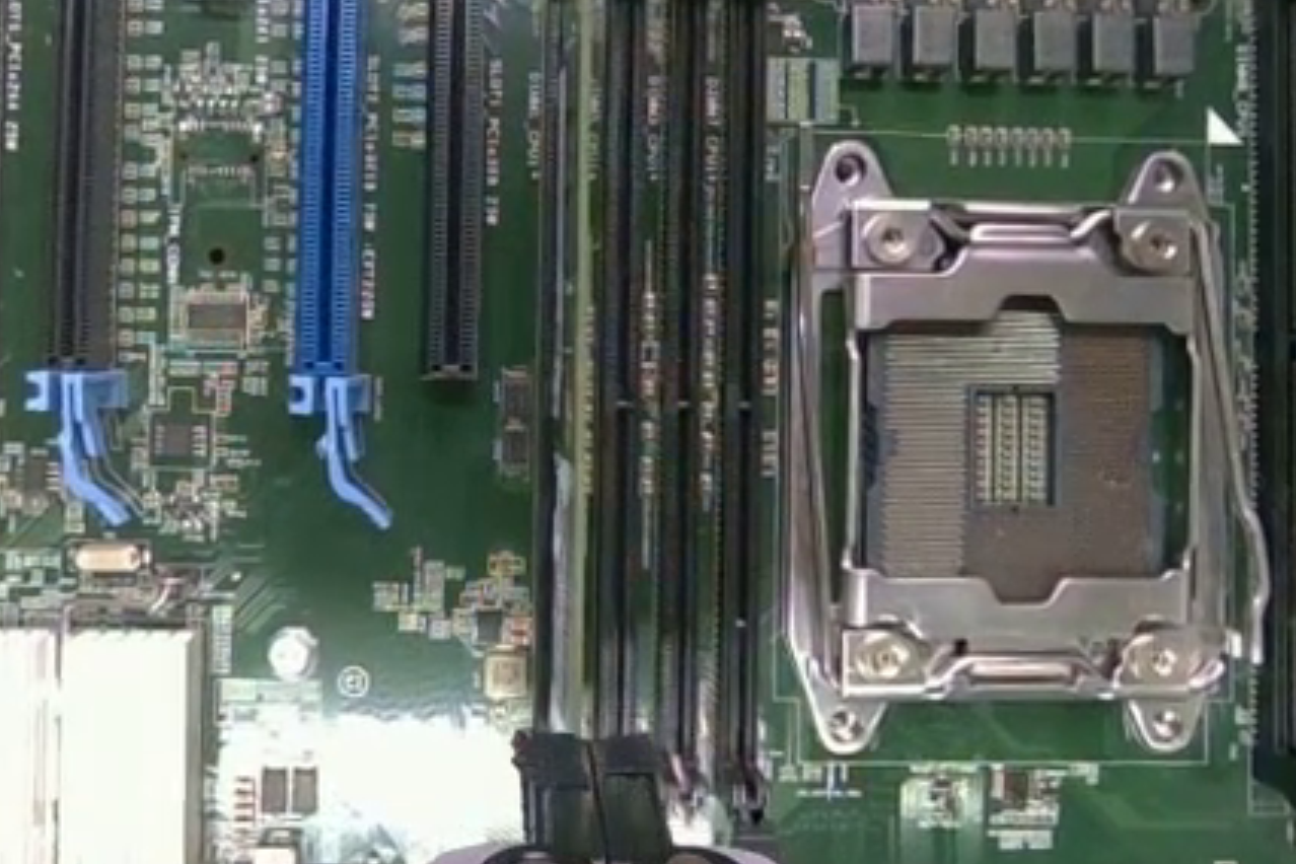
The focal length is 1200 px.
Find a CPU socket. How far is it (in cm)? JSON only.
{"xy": [1017, 451], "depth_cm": 20.3}
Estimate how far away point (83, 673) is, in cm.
19.2
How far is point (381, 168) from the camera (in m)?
0.203
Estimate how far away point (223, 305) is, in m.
0.201
